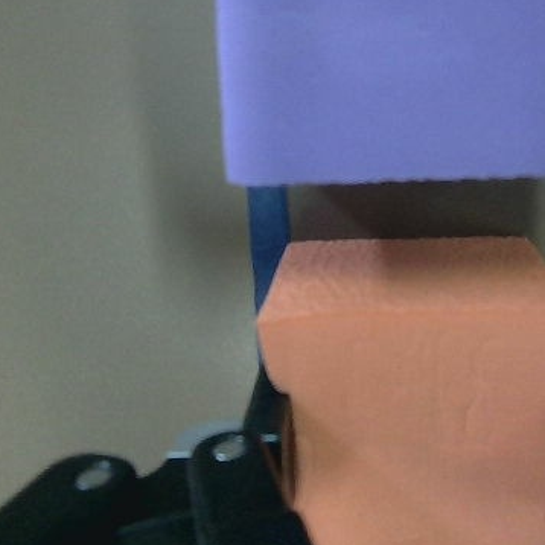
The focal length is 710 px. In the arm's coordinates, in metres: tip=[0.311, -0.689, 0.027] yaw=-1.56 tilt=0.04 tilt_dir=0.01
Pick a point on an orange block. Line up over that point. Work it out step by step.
Orange block: at (423, 356)
Where the gripper would land: (418, 381)
Error right in the picture ≈ 0.000 m
Error up in the picture ≈ 0.015 m
Picture right, in the arm's axes = (cos(yaw), sin(yaw)) = (cos(-1.56), sin(-1.56)) = (0.011, -1.000)
Picture up, in the arm's axes = (-sin(yaw), cos(yaw)) = (1.000, 0.011)
Move = error right × picture right + error up × picture up = 0.000 × (0.011, -1.000) + 0.015 × (1.000, 0.011) = (0.015, 0.000) m
New position = tip + move = (0.311, -0.689) + (0.015, 0.000) = (0.326, -0.689) m
Length of the move = √(0.015² + 0.000²) = 0.015 m
Lined up to begin with (within 0.02 m)? 0.015 < 0.02, so yes
